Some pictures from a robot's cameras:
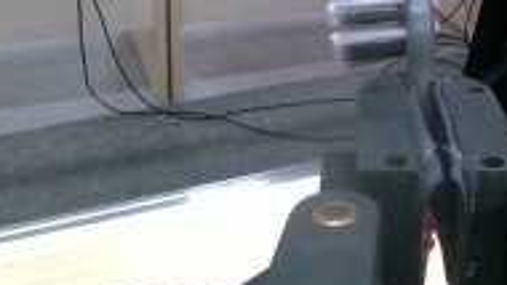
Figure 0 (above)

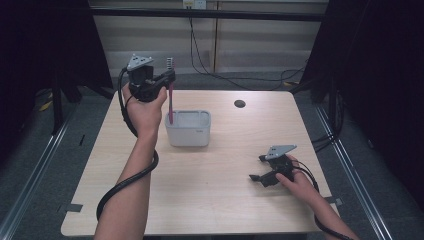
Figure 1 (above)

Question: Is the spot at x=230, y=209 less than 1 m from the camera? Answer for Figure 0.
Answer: yes

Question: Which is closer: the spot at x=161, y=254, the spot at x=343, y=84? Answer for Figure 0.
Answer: spot at x=161, y=254

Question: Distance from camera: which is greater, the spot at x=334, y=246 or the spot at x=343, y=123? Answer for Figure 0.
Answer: spot at x=343, y=123

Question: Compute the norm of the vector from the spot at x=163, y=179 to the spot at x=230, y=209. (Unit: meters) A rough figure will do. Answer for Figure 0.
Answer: 1.0

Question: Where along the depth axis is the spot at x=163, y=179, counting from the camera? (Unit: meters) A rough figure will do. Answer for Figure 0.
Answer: 1.5

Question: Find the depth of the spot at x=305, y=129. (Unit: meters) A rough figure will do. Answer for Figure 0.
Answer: 1.7

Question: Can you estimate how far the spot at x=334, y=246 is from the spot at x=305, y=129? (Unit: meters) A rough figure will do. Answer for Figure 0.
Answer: 1.6

